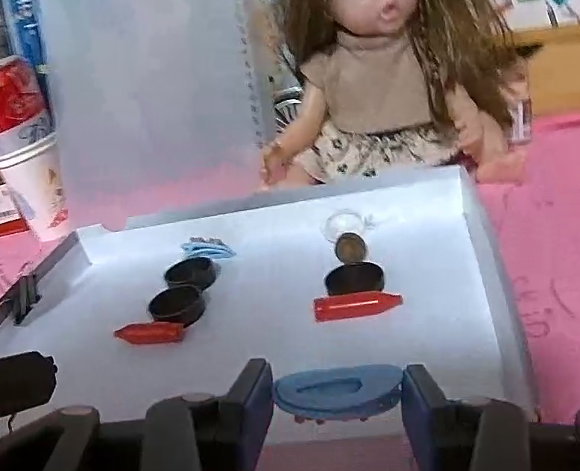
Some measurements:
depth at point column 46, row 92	0.518 m
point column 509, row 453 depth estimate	0.073 m
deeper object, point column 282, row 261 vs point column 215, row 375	point column 282, row 261
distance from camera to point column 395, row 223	0.366 m
